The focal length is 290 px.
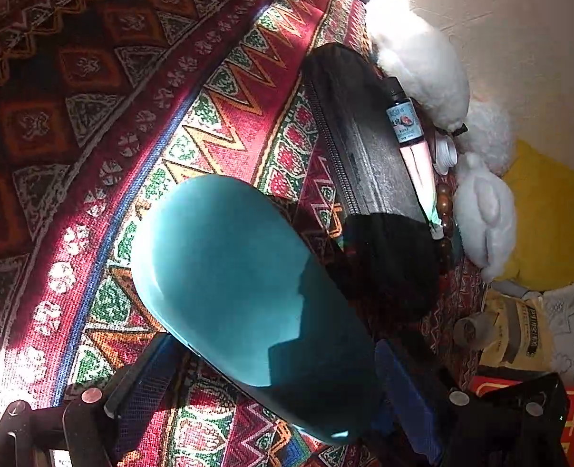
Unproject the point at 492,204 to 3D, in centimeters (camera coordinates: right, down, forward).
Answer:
(28.3, -4.5, 33.5)

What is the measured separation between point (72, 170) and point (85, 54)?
0.069m

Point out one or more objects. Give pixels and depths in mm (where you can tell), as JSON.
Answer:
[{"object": "patterned cloth", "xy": [49, 182], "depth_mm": 91}, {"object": "black zip pouch", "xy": [367, 182]}, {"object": "yellow cushion", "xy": [548, 215]}, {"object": "tube", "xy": [412, 143]}, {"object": "teal oval case", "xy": [244, 287]}]

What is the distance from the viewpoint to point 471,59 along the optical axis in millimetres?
431

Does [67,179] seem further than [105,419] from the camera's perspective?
Yes

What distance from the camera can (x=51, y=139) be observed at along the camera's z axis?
0.304ft

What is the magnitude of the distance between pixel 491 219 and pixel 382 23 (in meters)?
0.288

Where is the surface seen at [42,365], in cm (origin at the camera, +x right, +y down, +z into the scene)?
(-9.3, 4.8, 7.5)

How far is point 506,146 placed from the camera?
485 millimetres

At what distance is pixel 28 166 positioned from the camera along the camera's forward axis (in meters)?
0.084

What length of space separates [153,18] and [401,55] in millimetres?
256

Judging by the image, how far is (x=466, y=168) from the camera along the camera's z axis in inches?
14.76

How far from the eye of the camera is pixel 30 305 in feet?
0.254

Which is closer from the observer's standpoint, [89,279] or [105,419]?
[105,419]

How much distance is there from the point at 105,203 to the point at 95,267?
27 millimetres

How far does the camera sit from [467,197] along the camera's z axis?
0.346m

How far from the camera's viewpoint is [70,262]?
9.3 cm
